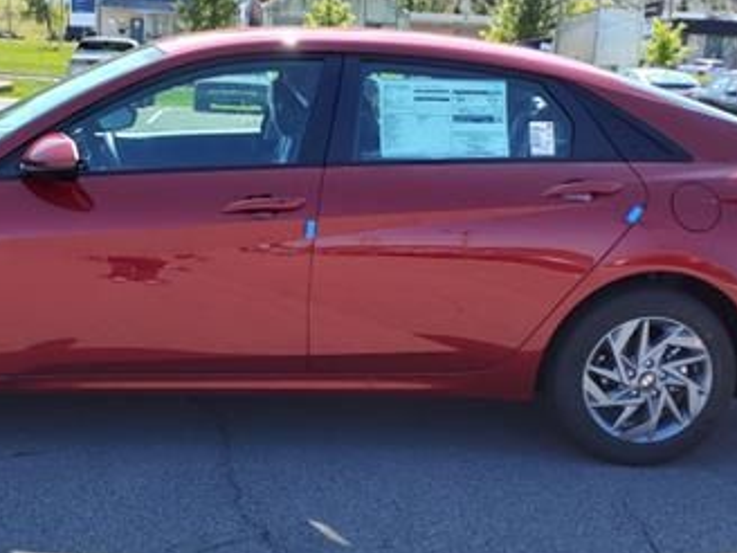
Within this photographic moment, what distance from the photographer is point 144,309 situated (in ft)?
13.7

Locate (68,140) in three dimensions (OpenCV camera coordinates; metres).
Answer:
(-1.09, -0.50, 4.08)

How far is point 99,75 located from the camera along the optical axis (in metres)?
4.43

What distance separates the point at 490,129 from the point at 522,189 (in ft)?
0.95

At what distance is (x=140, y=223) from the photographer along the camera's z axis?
4.13 m

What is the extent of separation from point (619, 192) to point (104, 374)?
2.06m

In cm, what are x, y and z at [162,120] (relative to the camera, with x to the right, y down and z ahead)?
(-79, -60, 436)

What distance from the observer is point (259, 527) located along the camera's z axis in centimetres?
379

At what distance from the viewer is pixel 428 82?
4.47m

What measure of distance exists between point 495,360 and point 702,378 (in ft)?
2.65

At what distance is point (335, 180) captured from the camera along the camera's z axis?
426 centimetres

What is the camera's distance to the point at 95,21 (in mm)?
51446

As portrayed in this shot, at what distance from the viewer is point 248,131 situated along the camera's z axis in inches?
171

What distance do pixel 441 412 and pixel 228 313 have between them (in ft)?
4.24

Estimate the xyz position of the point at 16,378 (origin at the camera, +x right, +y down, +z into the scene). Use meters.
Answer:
(-1.34, 0.39, 4.23)

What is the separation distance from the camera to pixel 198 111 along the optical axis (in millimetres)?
4369

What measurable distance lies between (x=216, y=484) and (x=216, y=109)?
143 cm

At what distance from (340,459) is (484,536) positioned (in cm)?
77
